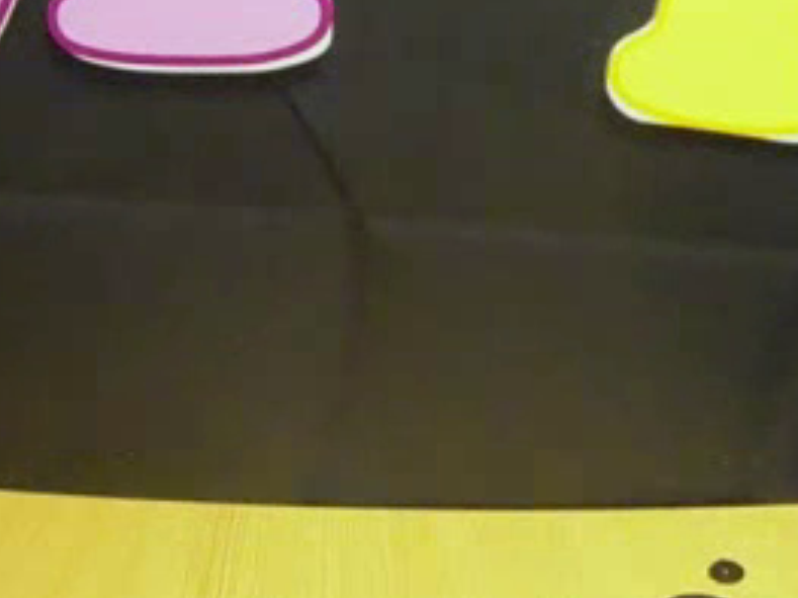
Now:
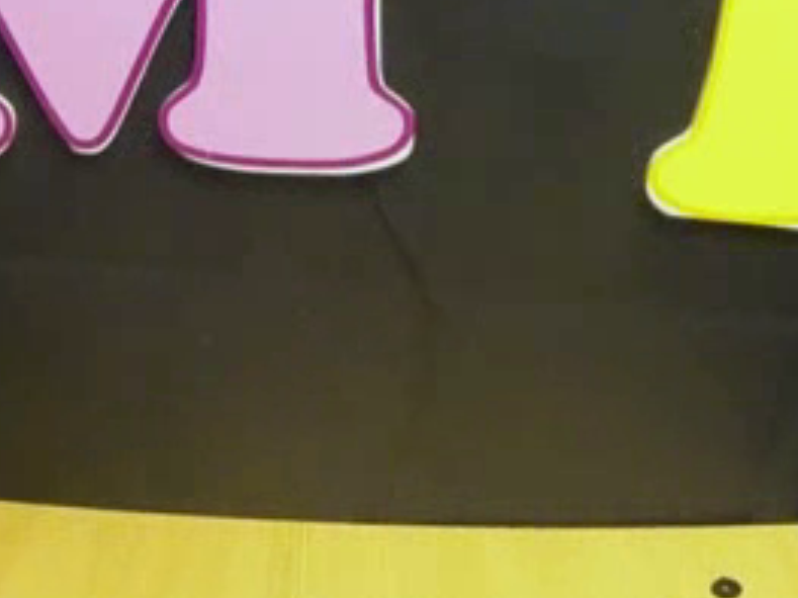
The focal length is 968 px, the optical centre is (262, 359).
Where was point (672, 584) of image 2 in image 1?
[664, 568]
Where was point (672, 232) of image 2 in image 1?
[638, 143]
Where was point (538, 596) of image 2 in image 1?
[513, 582]
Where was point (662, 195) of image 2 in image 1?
[625, 97]
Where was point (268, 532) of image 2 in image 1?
[192, 514]
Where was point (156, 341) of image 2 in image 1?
[54, 282]
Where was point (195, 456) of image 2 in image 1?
[105, 422]
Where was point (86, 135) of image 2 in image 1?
out of view
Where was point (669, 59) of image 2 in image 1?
out of view
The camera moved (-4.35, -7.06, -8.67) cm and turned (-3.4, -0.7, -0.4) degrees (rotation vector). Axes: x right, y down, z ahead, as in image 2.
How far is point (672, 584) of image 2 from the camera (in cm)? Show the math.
In image 1: (664, 568)
Lens distortion: too large to triangulate
Estimated depth ~ 65.9 cm
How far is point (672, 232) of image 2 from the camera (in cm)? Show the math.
In image 1: (638, 143)
Lens distortion: too large to triangulate
Estimated depth ~ 57.1 cm
